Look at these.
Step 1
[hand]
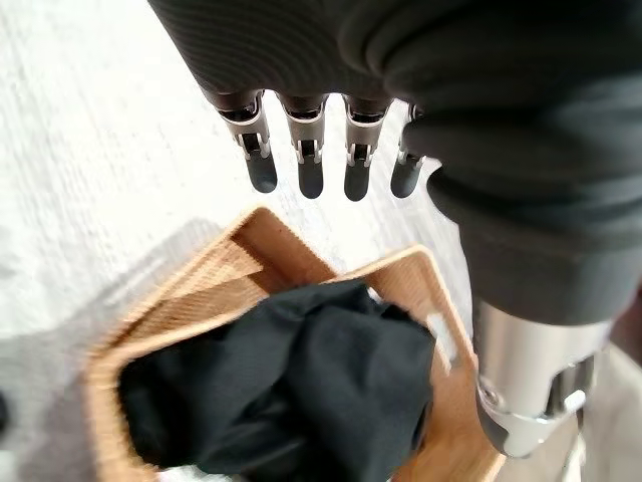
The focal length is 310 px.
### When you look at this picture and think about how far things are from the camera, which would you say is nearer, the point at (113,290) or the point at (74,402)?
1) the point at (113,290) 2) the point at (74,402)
2)

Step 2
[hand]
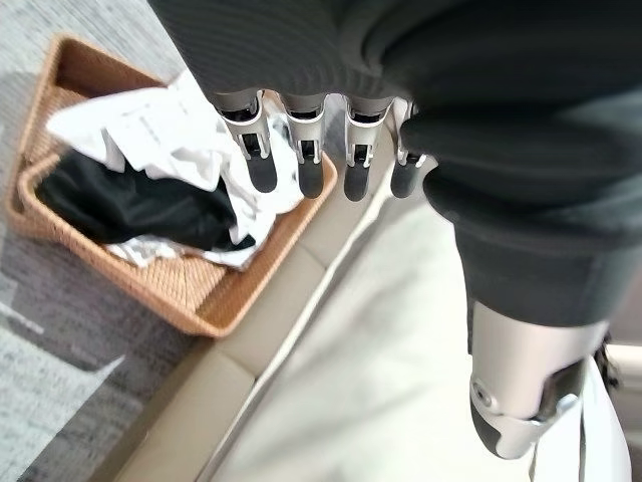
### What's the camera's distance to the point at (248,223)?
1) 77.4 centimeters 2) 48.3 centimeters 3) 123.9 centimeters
2)

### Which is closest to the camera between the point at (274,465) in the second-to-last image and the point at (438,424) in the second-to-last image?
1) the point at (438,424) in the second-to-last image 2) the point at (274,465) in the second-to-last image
2)

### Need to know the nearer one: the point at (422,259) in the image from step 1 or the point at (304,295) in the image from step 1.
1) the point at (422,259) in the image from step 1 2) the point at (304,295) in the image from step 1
2)

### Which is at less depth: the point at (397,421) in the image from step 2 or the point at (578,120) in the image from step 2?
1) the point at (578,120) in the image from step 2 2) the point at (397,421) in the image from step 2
1)

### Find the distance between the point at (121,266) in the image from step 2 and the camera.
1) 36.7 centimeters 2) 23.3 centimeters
1)

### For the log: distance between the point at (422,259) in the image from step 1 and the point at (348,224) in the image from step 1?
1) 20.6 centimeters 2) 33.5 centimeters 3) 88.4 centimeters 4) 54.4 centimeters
2)

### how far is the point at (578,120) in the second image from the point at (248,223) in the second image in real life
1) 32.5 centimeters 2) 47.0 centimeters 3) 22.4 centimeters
2)

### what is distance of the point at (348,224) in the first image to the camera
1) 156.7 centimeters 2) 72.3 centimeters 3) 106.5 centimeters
2)

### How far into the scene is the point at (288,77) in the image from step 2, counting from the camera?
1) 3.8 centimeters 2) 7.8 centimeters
2)

